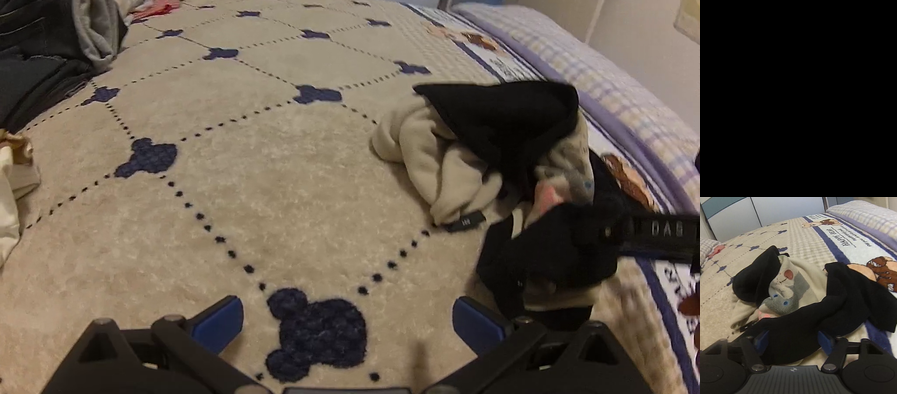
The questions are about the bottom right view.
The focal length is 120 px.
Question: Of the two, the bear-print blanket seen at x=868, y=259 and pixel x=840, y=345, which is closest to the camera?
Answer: pixel x=840, y=345

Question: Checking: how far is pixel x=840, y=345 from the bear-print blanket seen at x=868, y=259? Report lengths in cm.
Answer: 29.5 cm

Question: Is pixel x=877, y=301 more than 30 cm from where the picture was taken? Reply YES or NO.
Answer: NO

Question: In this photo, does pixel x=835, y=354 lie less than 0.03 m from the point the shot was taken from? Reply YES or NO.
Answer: NO

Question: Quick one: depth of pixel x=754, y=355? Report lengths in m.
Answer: 0.064 m

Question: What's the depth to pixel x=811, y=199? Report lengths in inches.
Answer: 46.4 in

